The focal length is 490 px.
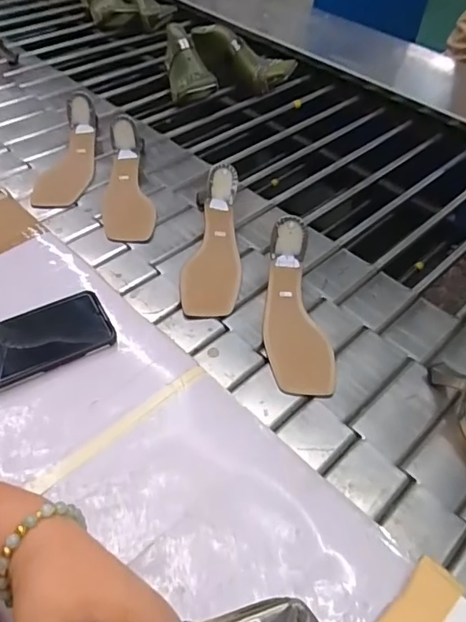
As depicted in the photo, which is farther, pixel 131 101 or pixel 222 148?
pixel 131 101

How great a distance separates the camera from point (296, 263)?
2.031 ft

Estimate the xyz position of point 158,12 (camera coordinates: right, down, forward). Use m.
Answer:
(-0.166, -0.666, 1.099)

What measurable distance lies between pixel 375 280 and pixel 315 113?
19.07 inches

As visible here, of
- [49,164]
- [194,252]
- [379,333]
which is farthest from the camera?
[49,164]

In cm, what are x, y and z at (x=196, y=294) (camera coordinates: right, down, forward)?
(-4.5, -2.1, 60.4)

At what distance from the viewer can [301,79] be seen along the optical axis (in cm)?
102.0

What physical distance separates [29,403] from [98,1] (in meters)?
1.056

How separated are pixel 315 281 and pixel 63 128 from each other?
513 mm

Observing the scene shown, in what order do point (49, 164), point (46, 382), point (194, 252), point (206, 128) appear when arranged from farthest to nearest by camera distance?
point (206, 128), point (49, 164), point (194, 252), point (46, 382)

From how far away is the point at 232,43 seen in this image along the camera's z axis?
938 mm

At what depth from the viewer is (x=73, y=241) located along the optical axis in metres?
0.663

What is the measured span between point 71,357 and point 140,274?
0.185 metres

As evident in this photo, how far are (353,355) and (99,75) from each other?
32.04 inches

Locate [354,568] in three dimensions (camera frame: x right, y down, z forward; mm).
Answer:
(92, 195, 372)

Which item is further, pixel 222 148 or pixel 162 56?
pixel 162 56

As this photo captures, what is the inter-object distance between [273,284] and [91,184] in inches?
13.83

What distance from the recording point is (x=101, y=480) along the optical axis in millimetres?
406

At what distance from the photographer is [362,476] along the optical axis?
47.4 cm

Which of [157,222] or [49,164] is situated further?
[49,164]

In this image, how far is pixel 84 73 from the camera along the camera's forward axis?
100.5 centimetres

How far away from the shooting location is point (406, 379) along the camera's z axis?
0.552 metres

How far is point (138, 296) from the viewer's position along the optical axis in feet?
2.010
